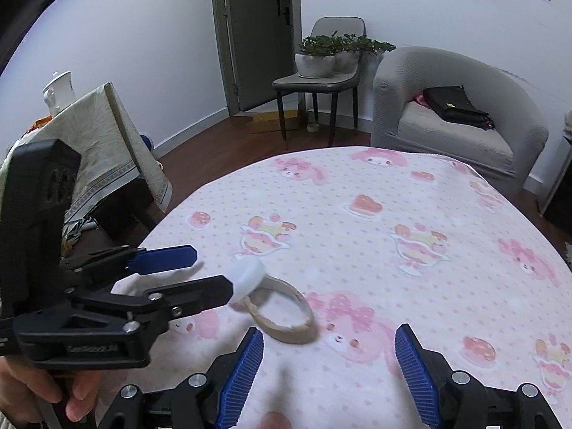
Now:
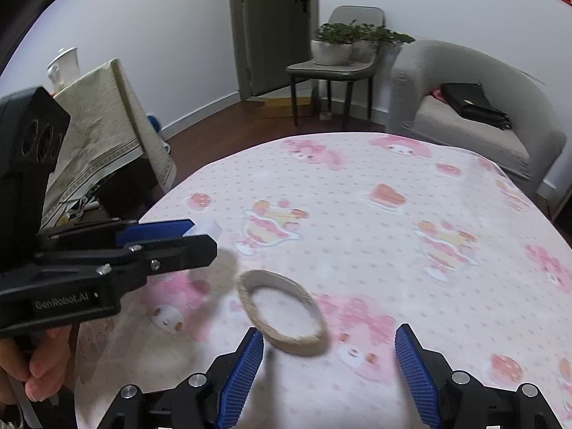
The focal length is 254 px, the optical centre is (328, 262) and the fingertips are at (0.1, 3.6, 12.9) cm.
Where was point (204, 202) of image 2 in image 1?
[204, 220]
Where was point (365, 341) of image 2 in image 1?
[348, 329]
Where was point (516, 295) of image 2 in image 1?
[488, 284]
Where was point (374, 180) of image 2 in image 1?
[354, 192]
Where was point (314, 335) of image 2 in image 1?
[304, 324]
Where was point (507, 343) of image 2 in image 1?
[479, 326]
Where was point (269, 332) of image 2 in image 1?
[266, 323]
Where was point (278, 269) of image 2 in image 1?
[273, 274]
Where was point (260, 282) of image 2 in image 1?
[258, 286]
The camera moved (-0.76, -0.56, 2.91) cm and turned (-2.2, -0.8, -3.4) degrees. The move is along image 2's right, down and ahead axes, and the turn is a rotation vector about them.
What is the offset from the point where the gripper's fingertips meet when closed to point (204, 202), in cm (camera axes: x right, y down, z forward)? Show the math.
Same point in image 1: (204, 220)
Lens distortion: too large to triangulate
Estimated depth ≈ 20.9 cm
Right of the camera ≈ -11.5 cm
Down from the camera ≈ -5.5 cm
From the fingertips = (right, down, depth) − fingertips = (-11.5, -5.5, 20.9) − (0.1, 3.6, 12.9) = (-11.6, -9.1, 8.0) cm
Would closing now pinch that exact spot? no
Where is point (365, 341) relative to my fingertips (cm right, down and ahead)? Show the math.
Same point in image 1: (348, 329)
Lens distortion: small
With the camera's turn undone = (348, 329) rotated by (2.2, 0.8, 3.4) degrees = (348, 320)
Disparity in y = 320 − 341 = -21 px
Pixels from centre = 320 − 262 = 58 px
Depth = (focal length × move down − pixels from centre × move ahead) ÷ disparity = (254 × (-0.56) − 58 × 2.91) ÷ (-21) = (-142.24 − 168.78) ÷ (-21) = -311.02 ÷ (-21) = 14.8 cm
Right of the camera ≈ 2.2 cm
Down from the camera ≈ 4.8 cm
From the fingertips = (right, down, depth) − fingertips = (2.2, 4.8, 14.8) − (0.1, 3.6, 12.9) = (2.1, 1.2, 1.9) cm
Would closing now pinch that exact spot? no
